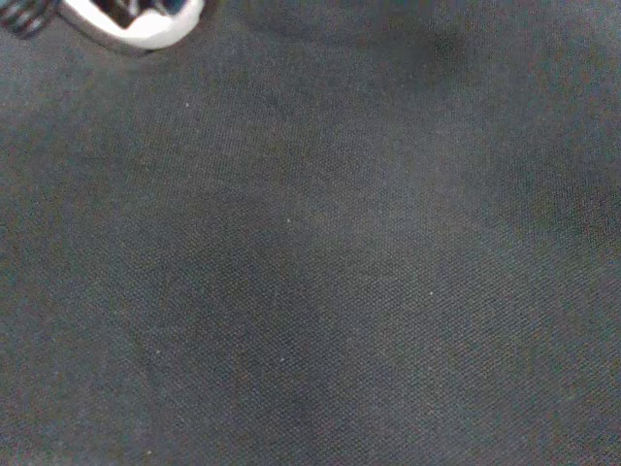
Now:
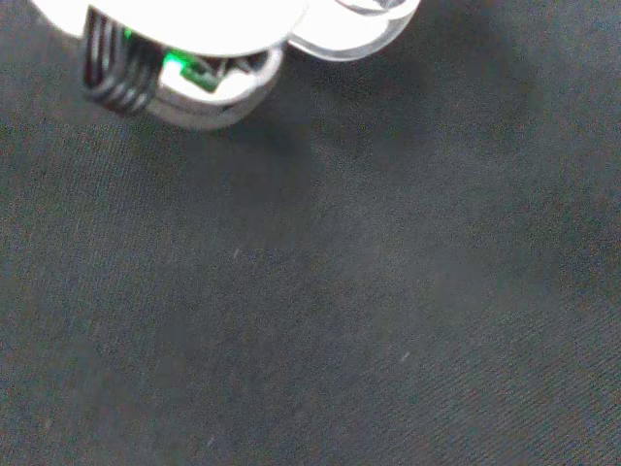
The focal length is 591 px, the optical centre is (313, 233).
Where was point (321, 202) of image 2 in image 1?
[353, 178]
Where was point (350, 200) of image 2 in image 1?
[377, 175]
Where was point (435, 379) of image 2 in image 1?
[454, 315]
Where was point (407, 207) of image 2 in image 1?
[425, 178]
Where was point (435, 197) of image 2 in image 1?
[448, 168]
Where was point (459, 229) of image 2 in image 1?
[470, 193]
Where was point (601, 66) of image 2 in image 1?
[591, 45]
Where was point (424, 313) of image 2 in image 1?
[443, 263]
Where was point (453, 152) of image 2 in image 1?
[462, 129]
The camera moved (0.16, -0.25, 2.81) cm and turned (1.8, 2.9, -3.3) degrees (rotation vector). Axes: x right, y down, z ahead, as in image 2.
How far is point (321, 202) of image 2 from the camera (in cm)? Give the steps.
In image 1: (353, 178)
Lens distortion: small
Without the rotation = (353, 178) rotated by (-1.8, -2.9, 3.3) degrees = (326, 198)
Shift in x = 326 - 321 = 5 px, too small to triangulate
Estimated depth ≈ 12.6 cm
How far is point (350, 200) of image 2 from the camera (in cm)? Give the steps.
In image 1: (377, 175)
Lens distortion: small
Without the rotation = (377, 175) rotated by (-1.8, -2.9, 3.3) degrees = (349, 197)
Shift in y = 197 - 200 = -3 px, too small to triangulate
Estimated depth ≈ 12.7 cm
